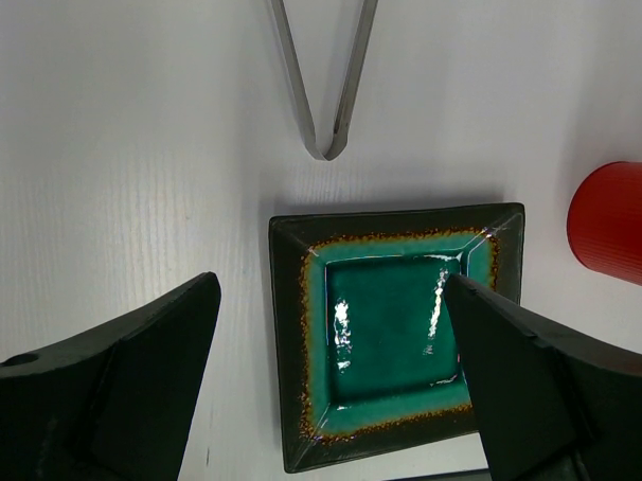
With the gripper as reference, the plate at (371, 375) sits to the right.
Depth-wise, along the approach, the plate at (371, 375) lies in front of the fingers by 48mm.
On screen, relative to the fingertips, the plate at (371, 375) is lower.
